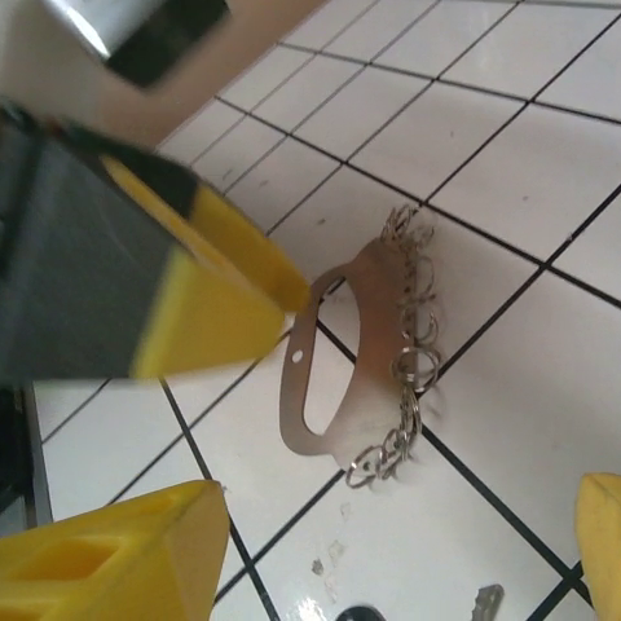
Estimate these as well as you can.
The silver key closer than 8.9 cm to the fingertips? (yes/no)
No
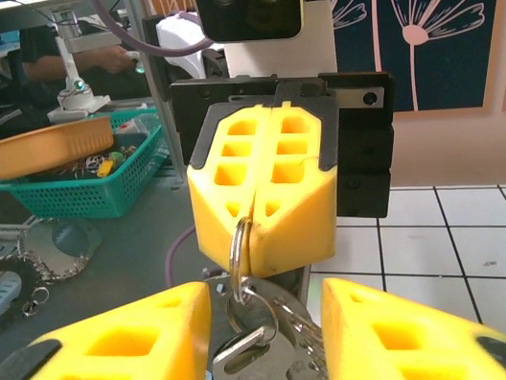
The silver key at pixel (251, 363) closer than 2.3 cm to the fingertips? (yes/no)
No
